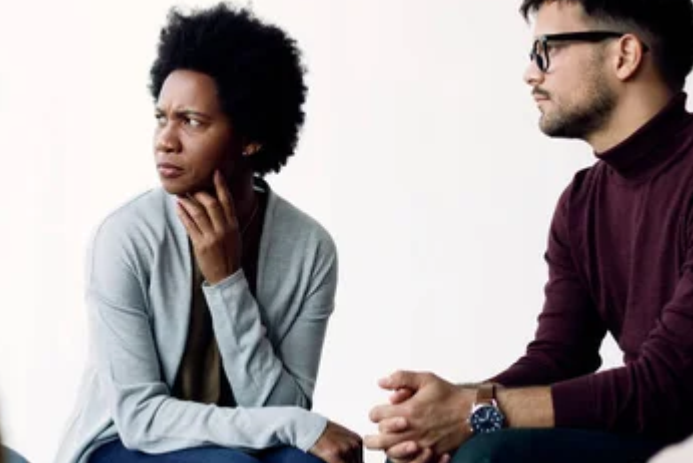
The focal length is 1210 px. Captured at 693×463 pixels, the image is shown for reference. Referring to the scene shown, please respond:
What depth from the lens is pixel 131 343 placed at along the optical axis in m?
2.11

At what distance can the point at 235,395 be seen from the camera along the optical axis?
217 centimetres

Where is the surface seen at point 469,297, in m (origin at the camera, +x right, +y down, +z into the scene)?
(0.40, 0.22, 3.97)

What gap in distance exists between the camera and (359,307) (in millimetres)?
3914

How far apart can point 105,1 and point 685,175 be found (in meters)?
2.40

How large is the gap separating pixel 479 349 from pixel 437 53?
3.20 ft

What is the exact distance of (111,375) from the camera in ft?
6.87

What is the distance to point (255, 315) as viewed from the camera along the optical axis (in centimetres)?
214

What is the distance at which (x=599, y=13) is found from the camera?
2.14 m

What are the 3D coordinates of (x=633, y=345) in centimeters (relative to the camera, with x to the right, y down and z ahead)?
(47, 19, 200)

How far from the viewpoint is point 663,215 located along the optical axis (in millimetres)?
1978

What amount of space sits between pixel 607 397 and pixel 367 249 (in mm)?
2146

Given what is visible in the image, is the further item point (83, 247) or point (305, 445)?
point (83, 247)

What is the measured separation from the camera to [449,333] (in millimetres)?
3956

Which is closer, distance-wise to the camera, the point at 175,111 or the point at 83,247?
the point at 175,111

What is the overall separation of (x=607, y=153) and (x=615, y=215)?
11 centimetres

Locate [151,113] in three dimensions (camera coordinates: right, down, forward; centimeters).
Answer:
(-62, -38, 385)

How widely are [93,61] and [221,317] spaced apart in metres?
1.95

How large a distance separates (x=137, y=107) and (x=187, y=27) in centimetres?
149

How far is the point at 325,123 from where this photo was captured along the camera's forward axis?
388 centimetres
